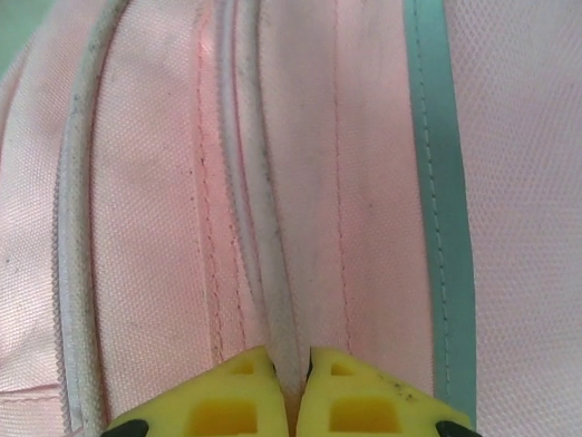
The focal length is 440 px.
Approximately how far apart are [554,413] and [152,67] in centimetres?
12.6

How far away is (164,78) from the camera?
10.5cm

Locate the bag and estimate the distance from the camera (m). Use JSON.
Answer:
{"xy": [158, 157], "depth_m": 0.104}

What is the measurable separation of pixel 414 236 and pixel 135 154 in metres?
0.07

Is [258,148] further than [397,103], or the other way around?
[397,103]

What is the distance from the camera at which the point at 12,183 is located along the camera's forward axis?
11.7 centimetres

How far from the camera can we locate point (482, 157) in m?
0.10

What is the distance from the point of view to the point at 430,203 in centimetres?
10.1

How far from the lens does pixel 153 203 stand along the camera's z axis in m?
0.10

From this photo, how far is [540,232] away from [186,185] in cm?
8.5

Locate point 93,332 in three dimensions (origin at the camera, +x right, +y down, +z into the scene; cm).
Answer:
(-4.5, 2.6, 10.0)

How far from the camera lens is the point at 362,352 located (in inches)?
3.99

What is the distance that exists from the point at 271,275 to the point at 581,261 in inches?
3.04

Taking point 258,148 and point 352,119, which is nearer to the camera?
point 258,148

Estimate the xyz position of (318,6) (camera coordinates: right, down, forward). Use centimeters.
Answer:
(0.7, -5.1, 10.3)

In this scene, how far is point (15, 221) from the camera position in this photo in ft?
0.38

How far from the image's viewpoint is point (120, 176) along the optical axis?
0.10m
